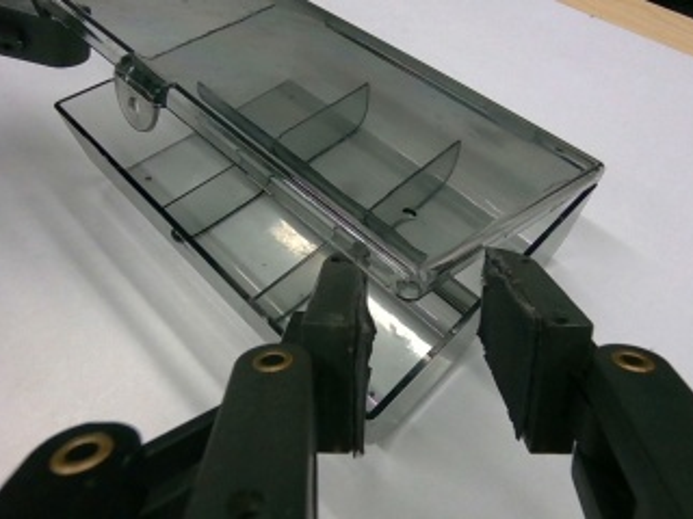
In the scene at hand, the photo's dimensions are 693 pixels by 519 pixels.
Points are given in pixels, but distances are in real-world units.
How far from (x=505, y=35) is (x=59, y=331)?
11.86 inches

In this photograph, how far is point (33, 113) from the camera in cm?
26.9

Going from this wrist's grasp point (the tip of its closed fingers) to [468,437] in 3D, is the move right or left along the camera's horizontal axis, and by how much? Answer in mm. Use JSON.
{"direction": "right", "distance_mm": 24}

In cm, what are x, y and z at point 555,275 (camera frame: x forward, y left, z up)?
(19.6, -9.1, -0.7)

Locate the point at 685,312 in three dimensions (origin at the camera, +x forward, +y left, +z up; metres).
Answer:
(0.183, -0.141, -0.022)

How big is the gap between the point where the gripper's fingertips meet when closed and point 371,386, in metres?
0.074

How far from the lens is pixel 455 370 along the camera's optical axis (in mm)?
174

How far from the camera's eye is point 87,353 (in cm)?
18.6

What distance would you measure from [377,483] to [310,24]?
0.688 ft

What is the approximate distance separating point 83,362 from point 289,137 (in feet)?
0.400

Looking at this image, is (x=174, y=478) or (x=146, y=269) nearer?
(x=174, y=478)

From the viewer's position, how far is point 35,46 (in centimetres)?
16.3

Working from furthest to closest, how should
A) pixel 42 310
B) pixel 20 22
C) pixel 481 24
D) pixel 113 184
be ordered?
pixel 481 24, pixel 113 184, pixel 42 310, pixel 20 22

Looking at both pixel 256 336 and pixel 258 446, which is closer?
pixel 258 446

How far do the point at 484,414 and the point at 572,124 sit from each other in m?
0.174

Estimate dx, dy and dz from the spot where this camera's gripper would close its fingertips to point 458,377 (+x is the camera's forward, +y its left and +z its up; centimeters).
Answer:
(6.2, -2.3, -3.8)

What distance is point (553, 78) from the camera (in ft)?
0.901

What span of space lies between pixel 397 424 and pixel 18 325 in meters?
0.152

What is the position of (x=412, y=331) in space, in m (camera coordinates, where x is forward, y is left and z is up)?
(0.184, -0.026, -0.029)

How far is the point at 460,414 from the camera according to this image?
16.5 cm

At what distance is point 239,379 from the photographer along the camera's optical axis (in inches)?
2.61

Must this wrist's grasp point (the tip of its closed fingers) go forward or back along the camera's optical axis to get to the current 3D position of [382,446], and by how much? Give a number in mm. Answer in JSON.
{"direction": "forward", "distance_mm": 50}

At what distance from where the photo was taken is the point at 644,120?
25.1cm

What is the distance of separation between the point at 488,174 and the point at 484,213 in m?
0.019

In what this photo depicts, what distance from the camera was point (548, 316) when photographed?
0.070 metres

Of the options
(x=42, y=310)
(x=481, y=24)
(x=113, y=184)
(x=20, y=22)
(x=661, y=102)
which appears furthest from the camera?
(x=481, y=24)

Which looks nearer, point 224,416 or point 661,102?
point 224,416
